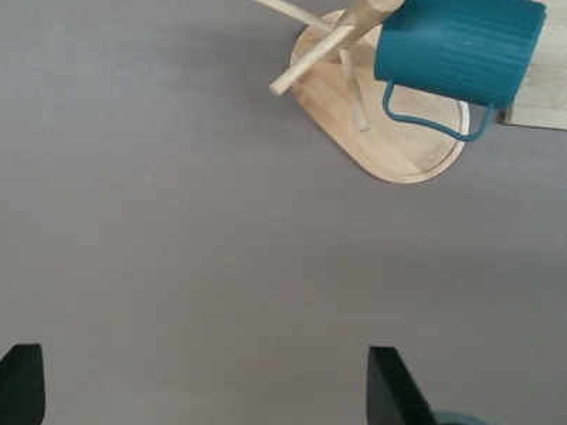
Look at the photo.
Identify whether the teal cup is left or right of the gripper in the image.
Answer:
right
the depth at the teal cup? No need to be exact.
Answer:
36 cm
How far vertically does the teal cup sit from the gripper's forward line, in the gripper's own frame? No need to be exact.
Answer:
13 cm up
